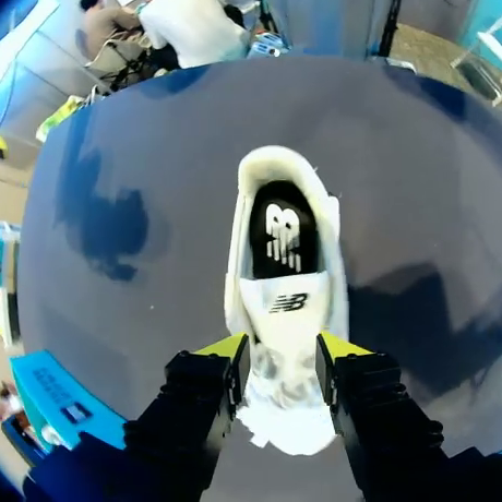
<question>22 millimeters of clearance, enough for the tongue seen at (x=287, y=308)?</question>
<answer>No.</answer>
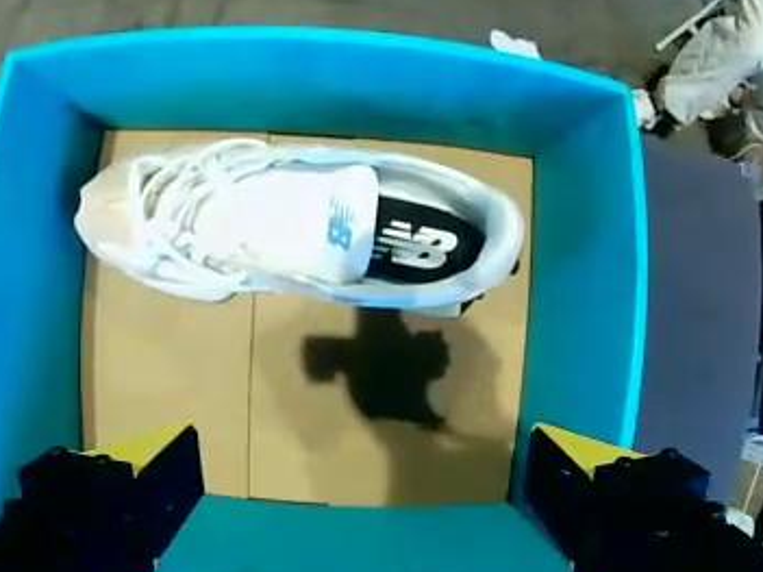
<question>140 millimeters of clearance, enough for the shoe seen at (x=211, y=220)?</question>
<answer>Yes.</answer>
